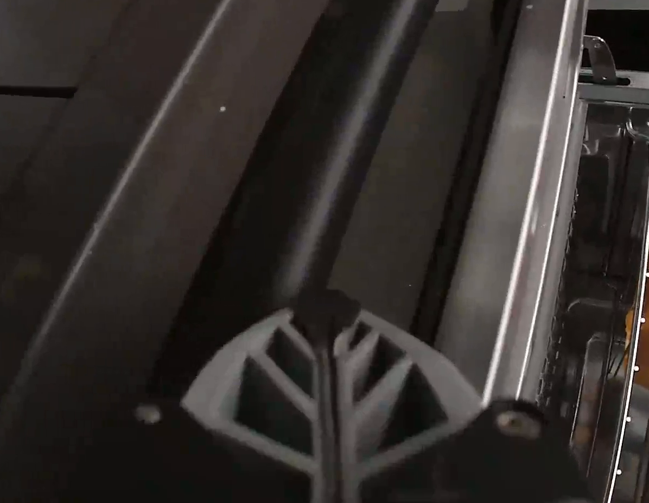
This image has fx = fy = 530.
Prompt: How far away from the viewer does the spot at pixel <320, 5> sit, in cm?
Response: It's roughly 16.7 centimeters from the lens.

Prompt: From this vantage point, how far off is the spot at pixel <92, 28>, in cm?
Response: Somewhere near 17.3 centimeters.

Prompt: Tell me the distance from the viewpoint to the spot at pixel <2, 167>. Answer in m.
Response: Maybe 0.158 meters.

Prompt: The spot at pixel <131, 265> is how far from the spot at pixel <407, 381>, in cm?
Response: It comes to 7.0 centimeters.

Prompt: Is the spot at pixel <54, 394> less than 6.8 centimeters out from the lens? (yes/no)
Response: No.

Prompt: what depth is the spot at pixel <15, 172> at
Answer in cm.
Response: It's about 15.3 centimeters away.

